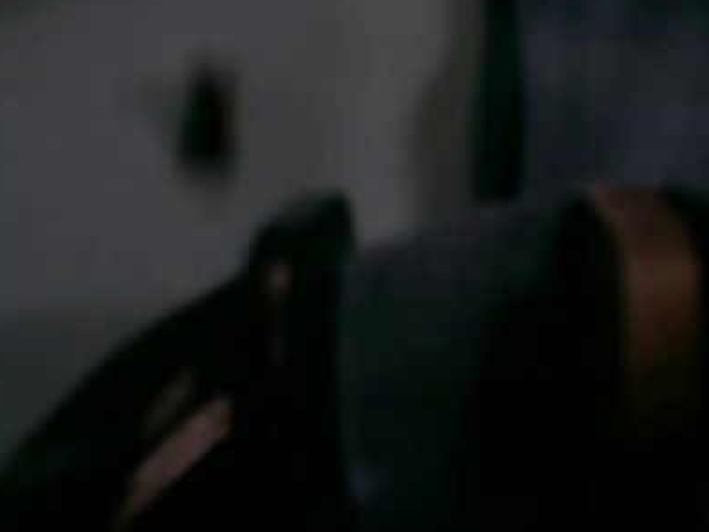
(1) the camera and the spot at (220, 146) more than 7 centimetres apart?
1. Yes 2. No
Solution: 1
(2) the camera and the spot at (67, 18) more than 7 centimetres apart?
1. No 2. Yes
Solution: 2
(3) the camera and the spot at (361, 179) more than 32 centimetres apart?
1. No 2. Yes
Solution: 1
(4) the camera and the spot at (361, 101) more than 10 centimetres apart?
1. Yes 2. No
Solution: 1
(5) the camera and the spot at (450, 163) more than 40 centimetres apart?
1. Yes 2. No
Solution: 2
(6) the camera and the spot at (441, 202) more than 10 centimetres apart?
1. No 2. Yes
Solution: 2
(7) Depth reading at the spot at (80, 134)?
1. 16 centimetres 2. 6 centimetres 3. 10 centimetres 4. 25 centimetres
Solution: 1
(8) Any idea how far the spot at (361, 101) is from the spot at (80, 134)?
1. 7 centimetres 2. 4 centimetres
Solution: 2
